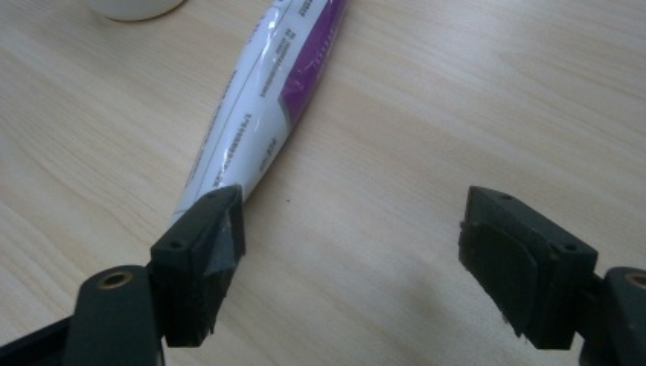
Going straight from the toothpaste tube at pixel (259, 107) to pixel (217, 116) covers 1.7 cm.
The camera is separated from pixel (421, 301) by 12.5 cm.
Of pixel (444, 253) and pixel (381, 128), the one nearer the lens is pixel (444, 253).
